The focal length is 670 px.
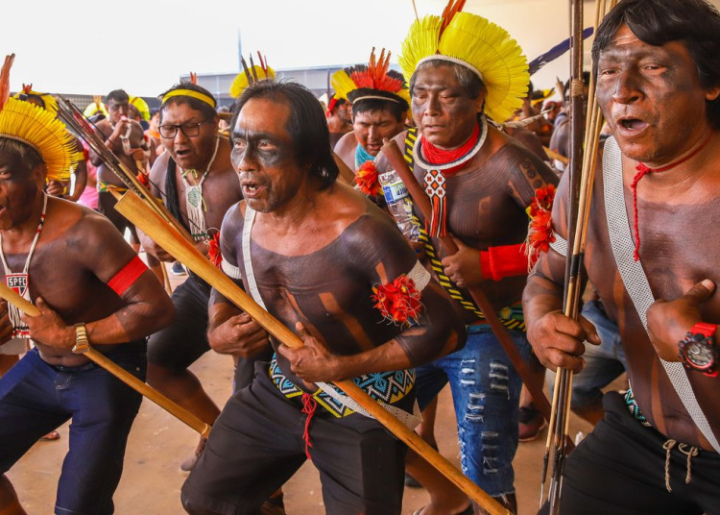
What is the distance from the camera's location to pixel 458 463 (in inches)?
146

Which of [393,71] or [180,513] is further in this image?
[393,71]

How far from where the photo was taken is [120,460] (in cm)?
268

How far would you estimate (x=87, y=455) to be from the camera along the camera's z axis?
2.54 meters

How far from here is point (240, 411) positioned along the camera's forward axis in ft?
7.86

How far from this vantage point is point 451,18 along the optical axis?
298cm

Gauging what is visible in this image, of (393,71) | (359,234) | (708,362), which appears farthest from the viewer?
(393,71)

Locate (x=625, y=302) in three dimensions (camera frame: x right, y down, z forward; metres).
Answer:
(0.71, 0.12, 1.80)

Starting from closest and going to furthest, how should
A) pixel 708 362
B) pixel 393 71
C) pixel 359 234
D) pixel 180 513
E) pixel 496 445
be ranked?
pixel 708 362, pixel 359 234, pixel 496 445, pixel 180 513, pixel 393 71

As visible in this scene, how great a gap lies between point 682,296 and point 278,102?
1.30 metres

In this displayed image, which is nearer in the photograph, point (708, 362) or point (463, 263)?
point (708, 362)

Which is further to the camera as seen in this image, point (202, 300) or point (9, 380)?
point (202, 300)

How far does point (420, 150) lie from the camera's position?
3014 mm

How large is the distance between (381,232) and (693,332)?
95 cm

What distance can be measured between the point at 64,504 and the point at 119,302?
33.3 inches

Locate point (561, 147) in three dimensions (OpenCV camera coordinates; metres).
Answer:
(2.19, -1.20, 7.29)

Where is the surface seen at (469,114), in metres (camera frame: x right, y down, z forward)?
(0.46, -0.60, 2.83)

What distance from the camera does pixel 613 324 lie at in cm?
298

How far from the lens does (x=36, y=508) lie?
11.1 ft

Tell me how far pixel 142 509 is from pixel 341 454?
164 cm

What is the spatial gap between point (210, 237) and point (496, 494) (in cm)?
197

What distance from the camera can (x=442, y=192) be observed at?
289 cm

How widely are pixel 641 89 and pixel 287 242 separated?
116cm
